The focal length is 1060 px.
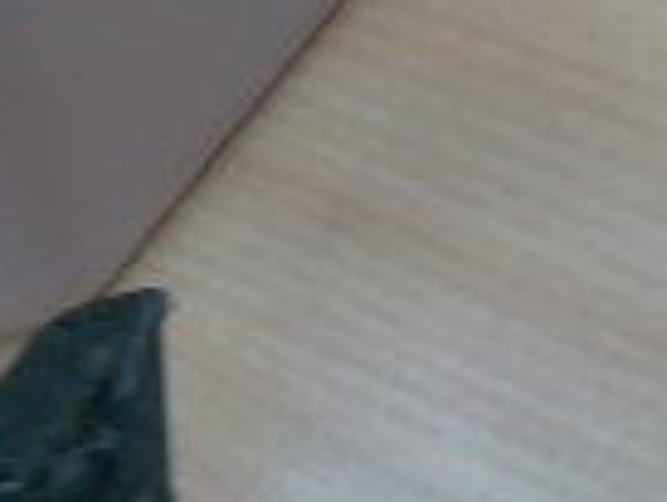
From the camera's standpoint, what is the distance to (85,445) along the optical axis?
3.00 inches

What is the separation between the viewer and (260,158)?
0.188 m

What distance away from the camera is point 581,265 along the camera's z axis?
17.4cm

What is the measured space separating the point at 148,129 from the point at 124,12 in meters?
0.022

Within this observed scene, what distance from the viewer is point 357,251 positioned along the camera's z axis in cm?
17.7

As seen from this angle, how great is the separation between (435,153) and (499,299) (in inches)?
1.24

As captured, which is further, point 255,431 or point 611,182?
point 611,182

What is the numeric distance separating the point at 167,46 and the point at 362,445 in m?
0.066

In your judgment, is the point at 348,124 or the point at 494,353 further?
the point at 348,124

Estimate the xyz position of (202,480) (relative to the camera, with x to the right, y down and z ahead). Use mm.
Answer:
(-19, 34, 156)

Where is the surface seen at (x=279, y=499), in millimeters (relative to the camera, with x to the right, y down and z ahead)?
(-8, 36, 154)

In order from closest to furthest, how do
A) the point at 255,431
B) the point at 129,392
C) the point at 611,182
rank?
the point at 129,392 → the point at 255,431 → the point at 611,182

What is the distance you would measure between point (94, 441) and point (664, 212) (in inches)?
5.01

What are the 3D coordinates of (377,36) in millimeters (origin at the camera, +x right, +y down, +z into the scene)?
(9, -41, 203)

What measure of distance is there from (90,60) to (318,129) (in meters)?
0.056

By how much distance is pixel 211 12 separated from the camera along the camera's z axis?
165mm

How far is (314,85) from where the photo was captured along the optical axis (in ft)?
0.645

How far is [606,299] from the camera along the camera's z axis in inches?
6.69

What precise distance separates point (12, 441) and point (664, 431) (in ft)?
0.366

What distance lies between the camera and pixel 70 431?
0.077m

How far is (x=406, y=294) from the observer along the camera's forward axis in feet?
0.565

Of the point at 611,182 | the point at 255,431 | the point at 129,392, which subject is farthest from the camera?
the point at 611,182
